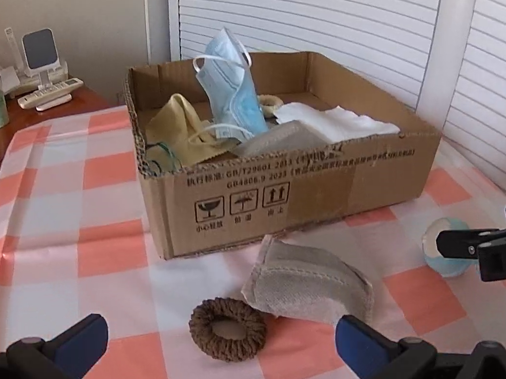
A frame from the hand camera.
Operator: If you measured from the camera, would the yellow cloth at column 178, row 130 or the brown scrunchie be closer?
Robot: brown scrunchie
Operator: Between the cardboard box and the blue face mask, which is nearer the lens?
Robot: cardboard box
Operator: What's the camera depth reading for the white pole (cm)? Leave out the unit.
Robot: 33.6
Operator: how far apart the white cloth at column 333, row 126 and the white pole at column 451, row 5
Give it in cm. Leave out the unit.
Robot: 27.8
Operator: What's the straight distance from the cardboard box at column 323, row 193 over to the yellow cloth at column 178, row 130 (cm)? Leave out the unit.
Robot: 15.3
Operator: Does the brown scrunchie measure less than 9 cm from side to side? (yes/no)
Robot: yes
Operator: So which is further, the blue-and-white plush toy or the white cloth at column 333, row 126?
Robot: white cloth
